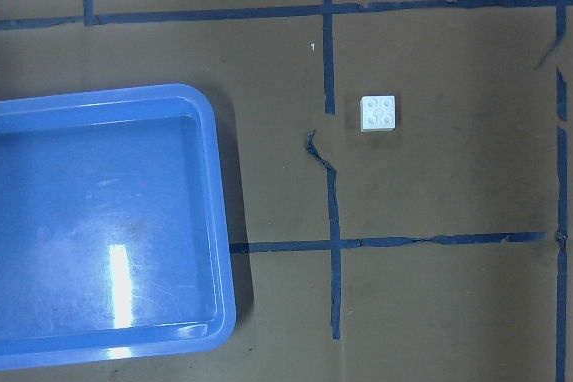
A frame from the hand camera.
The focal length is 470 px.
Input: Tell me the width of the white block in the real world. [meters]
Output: 0.032 meters
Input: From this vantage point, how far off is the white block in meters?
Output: 0.457 meters or so.
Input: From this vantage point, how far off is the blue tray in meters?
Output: 0.487 meters.
